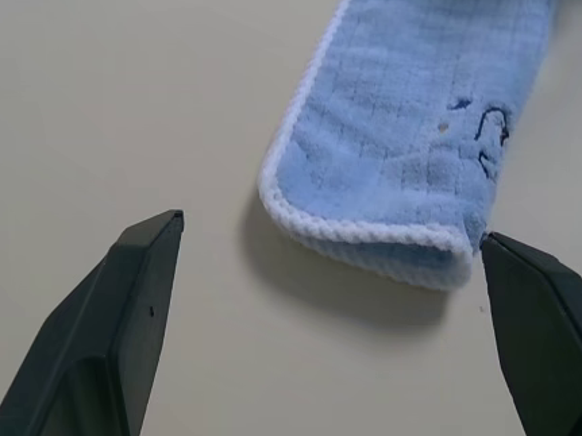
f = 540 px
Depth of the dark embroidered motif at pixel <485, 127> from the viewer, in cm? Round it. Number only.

23

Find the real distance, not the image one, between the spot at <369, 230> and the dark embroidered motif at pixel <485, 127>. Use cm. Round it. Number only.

7

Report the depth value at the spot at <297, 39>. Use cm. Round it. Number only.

31

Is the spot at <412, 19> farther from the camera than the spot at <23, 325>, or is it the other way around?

spot at <412, 19>

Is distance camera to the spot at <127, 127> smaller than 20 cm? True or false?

false

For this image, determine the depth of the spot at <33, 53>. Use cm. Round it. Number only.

31

